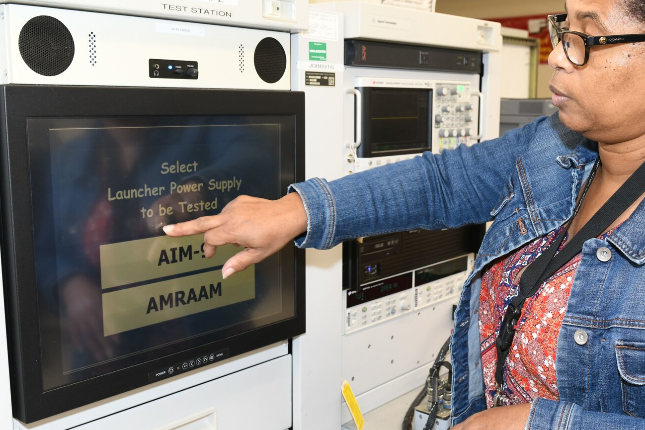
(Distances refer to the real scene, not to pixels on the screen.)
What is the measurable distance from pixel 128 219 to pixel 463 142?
1.02 metres

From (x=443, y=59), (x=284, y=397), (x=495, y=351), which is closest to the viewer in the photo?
(x=495, y=351)

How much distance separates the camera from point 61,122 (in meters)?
1.04

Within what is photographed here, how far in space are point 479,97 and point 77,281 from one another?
1.24 m

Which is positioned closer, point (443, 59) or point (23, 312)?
point (23, 312)

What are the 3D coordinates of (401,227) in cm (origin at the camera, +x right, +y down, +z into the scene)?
(15, 2, 128)

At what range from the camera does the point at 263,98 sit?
1287 millimetres

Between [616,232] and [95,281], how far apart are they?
2.60ft

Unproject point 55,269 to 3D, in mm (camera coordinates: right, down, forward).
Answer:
(-398, 82, 1064)

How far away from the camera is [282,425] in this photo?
1.46 m

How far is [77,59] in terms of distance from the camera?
3.46 feet

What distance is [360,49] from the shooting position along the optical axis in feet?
4.99

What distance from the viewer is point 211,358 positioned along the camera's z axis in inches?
50.2

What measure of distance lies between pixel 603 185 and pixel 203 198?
0.69 meters

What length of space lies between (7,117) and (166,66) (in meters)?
0.28

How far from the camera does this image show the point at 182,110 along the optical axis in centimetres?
117

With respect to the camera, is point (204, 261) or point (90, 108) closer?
point (90, 108)

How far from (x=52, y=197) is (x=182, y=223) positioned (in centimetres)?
19

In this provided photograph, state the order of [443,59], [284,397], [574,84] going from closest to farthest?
[574,84] < [284,397] < [443,59]

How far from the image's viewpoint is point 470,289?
1.23m

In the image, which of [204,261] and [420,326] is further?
[420,326]

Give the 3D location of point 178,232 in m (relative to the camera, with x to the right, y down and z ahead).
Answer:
(-0.22, 0.03, 1.09)

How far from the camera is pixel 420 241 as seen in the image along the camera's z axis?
1.80 meters
